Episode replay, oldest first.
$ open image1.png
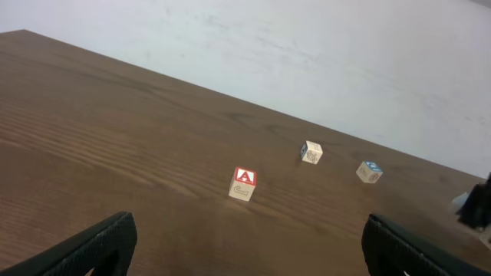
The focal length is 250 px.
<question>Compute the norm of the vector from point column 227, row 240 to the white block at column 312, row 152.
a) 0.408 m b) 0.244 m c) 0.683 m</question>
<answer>b</answer>
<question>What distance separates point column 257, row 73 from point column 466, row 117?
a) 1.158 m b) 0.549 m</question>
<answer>b</answer>
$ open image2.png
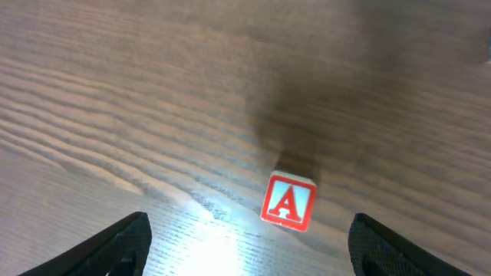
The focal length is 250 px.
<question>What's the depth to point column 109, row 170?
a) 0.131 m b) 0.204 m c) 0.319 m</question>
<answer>b</answer>
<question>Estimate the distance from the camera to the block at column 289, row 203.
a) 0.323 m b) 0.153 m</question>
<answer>b</answer>
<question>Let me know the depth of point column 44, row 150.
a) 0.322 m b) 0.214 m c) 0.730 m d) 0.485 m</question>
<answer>b</answer>
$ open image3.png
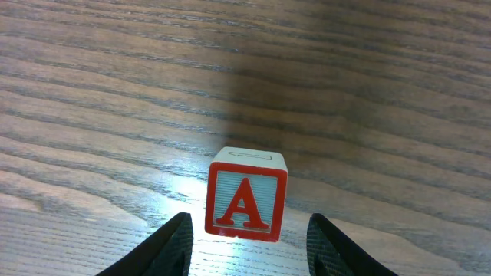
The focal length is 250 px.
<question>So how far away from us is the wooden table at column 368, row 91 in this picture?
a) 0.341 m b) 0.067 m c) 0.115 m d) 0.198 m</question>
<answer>c</answer>
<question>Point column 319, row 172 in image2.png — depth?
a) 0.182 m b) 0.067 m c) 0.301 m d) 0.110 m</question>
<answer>a</answer>
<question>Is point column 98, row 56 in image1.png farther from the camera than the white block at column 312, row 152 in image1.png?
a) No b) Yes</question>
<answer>b</answer>
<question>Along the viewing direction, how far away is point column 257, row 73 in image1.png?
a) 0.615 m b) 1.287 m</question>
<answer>a</answer>
